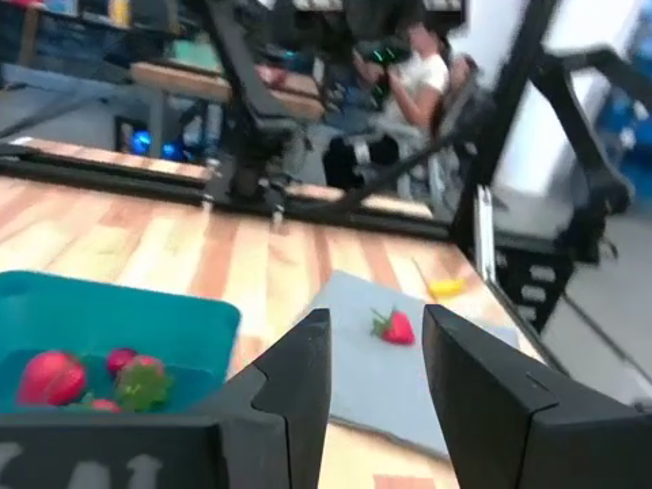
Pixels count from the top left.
Is the camera more than 600 millimeters away from pixel (402, 404)? (yes/no)
Answer:
no
Estimate the depth separation of pixel (481, 194) relative to pixel (57, 387). Answer in mm. Use a full sentence.
Answer:
Subtracting the depth of pixel (57, 387) from that of pixel (481, 194) gives 415 millimeters.
How far do you reckon pixel (481, 194) is from pixel (31, 228) in mm? Use a full sentence.
Answer:
A straight line from pixel (481, 194) to pixel (31, 228) would be 631 millimeters long.
I'd like the distance from the camera to pixel (260, 383). Answer in mm. Use a full sentence.
Answer:
In camera coordinates, pixel (260, 383) has a depth of 67 millimeters.
Let me know whether pixel (340, 457) is farther from the camera than 630 millimeters. (yes/no)
Answer:
no
whats closer to the camera pixel (57, 322) or pixel (31, 228)
Use a full sentence.
Answer:
Checking pixel (57, 322) against pixel (31, 228), the one with less depth is pixel (57, 322).
